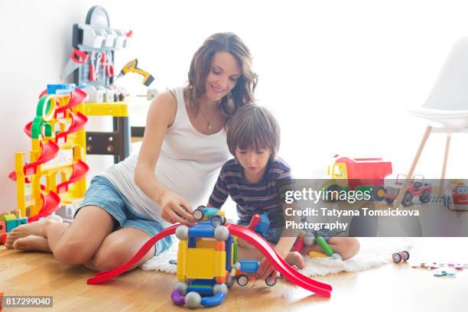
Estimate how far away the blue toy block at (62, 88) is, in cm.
255.1
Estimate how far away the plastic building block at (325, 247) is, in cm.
201.4
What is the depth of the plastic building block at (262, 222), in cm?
192.5
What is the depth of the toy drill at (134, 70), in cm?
324.0
